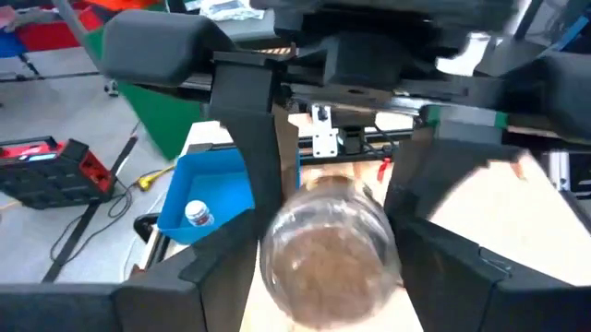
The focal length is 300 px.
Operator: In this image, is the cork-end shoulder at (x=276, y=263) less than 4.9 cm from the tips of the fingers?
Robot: Yes.
